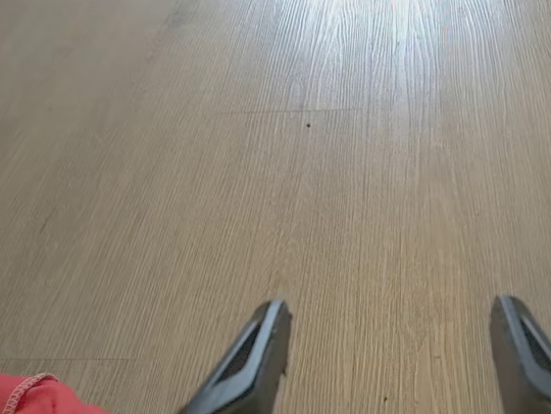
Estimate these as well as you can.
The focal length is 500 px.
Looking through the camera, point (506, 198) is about 444 millimeters away.
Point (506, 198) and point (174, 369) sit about 325 millimeters from each other.
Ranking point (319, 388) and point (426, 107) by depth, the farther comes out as point (426, 107).
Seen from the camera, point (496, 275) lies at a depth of 398 millimeters.
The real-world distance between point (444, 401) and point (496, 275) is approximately 117 millimeters.
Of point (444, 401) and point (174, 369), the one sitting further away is point (174, 369).
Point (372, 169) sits 508 millimeters from the camera.
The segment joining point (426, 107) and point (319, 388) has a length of 329 millimeters.
